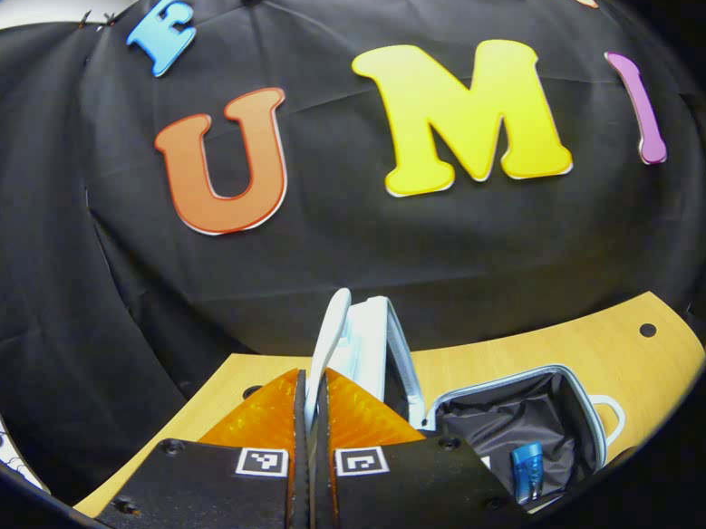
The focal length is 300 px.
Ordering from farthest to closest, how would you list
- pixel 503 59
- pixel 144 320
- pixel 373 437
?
pixel 144 320
pixel 503 59
pixel 373 437

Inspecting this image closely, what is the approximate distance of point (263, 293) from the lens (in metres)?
0.525

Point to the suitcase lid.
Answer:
(372,342)

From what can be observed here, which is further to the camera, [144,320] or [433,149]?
[144,320]

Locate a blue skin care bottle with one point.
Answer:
[527,469]

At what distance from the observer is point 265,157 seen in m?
0.438

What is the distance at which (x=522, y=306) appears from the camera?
473 millimetres

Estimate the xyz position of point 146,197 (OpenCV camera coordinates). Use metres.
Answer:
(-0.437, -0.157, 0.481)

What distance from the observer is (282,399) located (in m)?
0.108

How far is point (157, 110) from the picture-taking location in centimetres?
43.0

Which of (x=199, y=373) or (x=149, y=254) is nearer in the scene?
(x=149, y=254)

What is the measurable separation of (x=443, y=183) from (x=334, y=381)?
1.239ft

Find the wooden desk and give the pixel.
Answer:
(554, 351)

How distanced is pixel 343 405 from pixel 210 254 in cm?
49.8

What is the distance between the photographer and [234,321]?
56.1 cm

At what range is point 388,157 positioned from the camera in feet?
1.350

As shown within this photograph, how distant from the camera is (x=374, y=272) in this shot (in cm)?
48.2

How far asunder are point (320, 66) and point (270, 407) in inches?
20.33

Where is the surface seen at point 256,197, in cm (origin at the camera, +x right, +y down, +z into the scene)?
(-16.6, -13.2, 46.2)

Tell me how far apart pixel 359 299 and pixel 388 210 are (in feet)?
0.600
